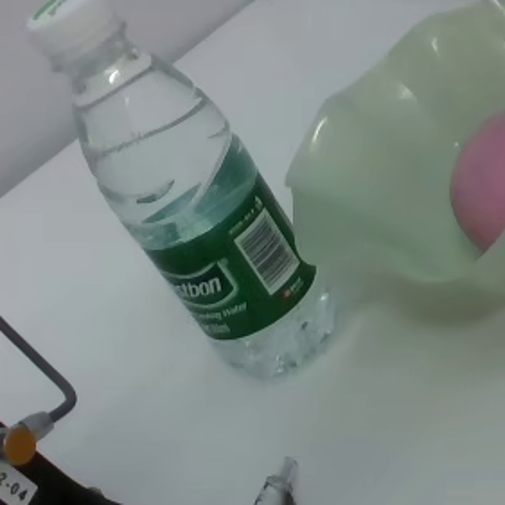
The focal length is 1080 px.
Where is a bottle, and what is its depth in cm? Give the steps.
Location: (177, 177)
Edge pixels: (121, 219), (239, 140)
Size in pixels = √((239 − 121)² + (219 − 140)²) = 142 px
Real size ≈ 5.7 cm
Distance from the camera = focal length × real size ÷ size in pixels = 1080 × 5.7 ÷ 142 = 43.4 cm
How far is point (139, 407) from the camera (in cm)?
51.6
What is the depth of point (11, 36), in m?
0.82
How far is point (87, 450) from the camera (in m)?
0.51
